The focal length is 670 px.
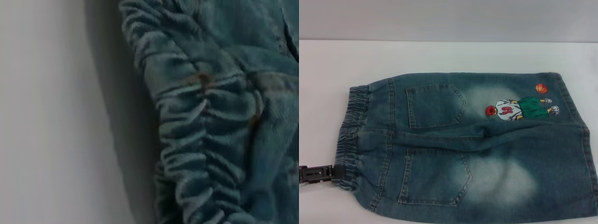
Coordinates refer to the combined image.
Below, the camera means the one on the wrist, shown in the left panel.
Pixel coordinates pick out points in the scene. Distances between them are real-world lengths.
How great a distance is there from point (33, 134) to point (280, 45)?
16.1 centimetres

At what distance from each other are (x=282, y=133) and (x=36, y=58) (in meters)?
0.095

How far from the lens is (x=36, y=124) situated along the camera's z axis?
0.736ft

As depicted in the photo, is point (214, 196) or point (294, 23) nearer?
point (214, 196)

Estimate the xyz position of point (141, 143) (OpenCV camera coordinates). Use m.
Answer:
(-0.003, 0.012, 0.260)

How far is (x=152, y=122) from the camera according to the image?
0.270 meters

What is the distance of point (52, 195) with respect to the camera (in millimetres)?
219

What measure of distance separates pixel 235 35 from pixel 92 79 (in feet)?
0.273

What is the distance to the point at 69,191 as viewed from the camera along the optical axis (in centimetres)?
22.5

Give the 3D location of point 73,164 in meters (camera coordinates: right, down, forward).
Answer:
(-0.025, 0.017, 0.230)

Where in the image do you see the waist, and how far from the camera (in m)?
[185, 83], 0.234 m

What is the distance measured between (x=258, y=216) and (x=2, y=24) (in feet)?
0.368

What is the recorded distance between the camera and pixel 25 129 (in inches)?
8.67

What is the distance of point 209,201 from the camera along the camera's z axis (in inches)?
8.90

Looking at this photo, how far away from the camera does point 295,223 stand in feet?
0.892

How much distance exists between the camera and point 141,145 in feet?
0.853

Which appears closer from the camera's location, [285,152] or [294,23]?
[285,152]
